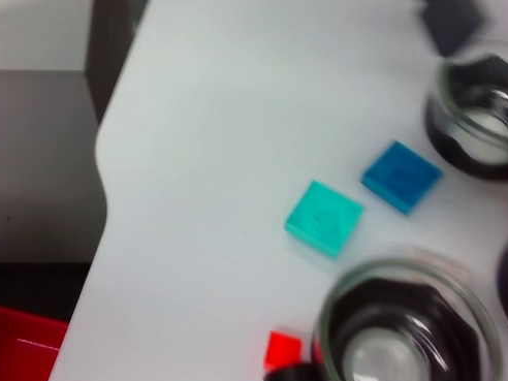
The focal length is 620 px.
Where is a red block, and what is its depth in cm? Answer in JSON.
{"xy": [284, 349], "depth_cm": 29.7}
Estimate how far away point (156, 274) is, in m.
0.33
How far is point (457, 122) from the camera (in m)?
0.33
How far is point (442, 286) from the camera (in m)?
0.29
